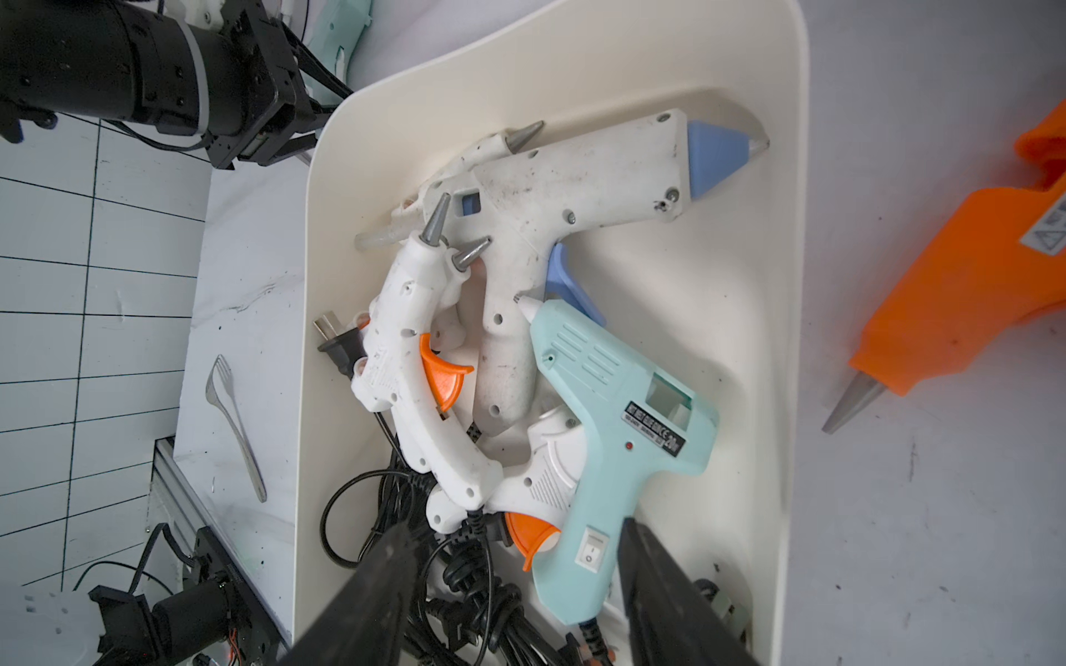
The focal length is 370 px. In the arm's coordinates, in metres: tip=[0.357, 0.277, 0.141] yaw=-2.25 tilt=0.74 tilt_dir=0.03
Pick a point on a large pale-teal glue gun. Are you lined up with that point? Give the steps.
Large pale-teal glue gun: at (649, 424)
Where the gripper would land if lowered straight down: (618, 467)
Error right in the picture ≈ 0.013 m
Error up in the picture ≈ 0.018 m
Picture right, in the arm's axes = (cos(yaw), sin(yaw)) = (cos(-2.25), sin(-2.25)) = (-0.628, -0.778)
Picture up, in the arm's axes = (-sin(yaw), cos(yaw)) = (0.778, -0.628)
Move = error right × picture right + error up × picture up = 0.013 × (-0.628, -0.778) + 0.018 × (0.778, -0.628) = (0.006, -0.021) m
Goal = tip + move = (0.357, 0.277) + (0.006, -0.021) = (0.363, 0.256) m
Distance to move = √(0.006² + (-0.021)²) = 0.022 m
Lined up (within 0.02 m)? 0.022 ≥ 0.02, so no
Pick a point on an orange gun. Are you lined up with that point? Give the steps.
Orange gun: at (949, 292)
Where the gripper would land if lowered straight down: (618, 467)
Error right in the picture ≈ 0.111 m
Error up in the picture ≈ 0.066 m
Picture right, in the arm's axes = (cos(yaw), sin(yaw)) = (cos(-2.25), sin(-2.25)) = (-0.628, -0.778)
Picture up, in the arm's axes = (-sin(yaw), cos(yaw)) = (0.778, -0.628)
Move = error right × picture right + error up × picture up = 0.111 × (-0.628, -0.778) + 0.066 × (0.778, -0.628) = (-0.018, -0.128) m
Goal = tip + move = (0.357, 0.277) + (-0.018, -0.128) = (0.339, 0.149) m
Distance to move = √((-0.018)² + (-0.128)²) = 0.129 m
Lined up (within 0.02 m)? 0.129 ≥ 0.02, so no
